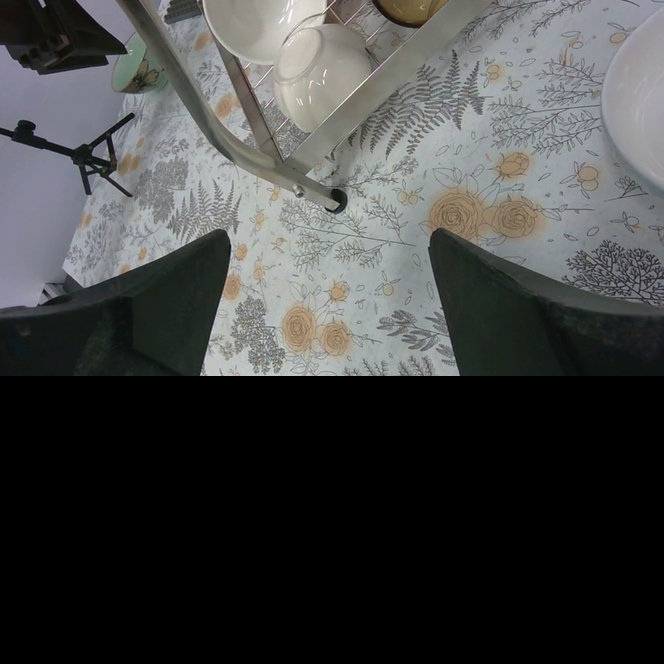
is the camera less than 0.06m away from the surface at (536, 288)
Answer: No.
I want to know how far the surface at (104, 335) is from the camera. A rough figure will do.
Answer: 0.07m.
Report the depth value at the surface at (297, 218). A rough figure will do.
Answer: 0.36m.
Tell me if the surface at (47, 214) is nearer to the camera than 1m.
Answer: Yes.
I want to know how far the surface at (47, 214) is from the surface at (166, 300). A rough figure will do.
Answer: 0.80m.
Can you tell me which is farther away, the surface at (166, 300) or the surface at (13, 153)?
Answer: The surface at (13, 153).
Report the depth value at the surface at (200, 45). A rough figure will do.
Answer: 0.60m.
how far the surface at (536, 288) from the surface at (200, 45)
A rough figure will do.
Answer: 0.64m.
